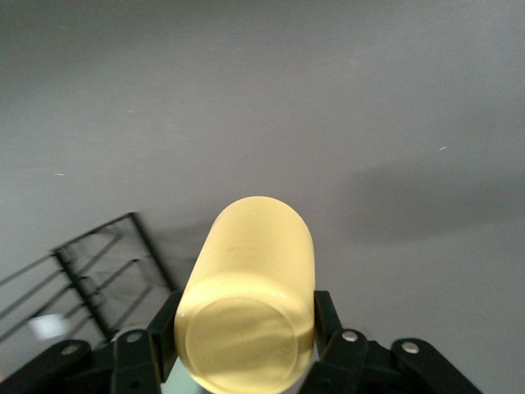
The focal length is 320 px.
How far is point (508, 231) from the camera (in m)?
0.331
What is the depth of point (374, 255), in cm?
36.0
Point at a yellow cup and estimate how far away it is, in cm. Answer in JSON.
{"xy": [244, 315], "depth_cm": 12.2}
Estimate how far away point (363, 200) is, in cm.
34.5
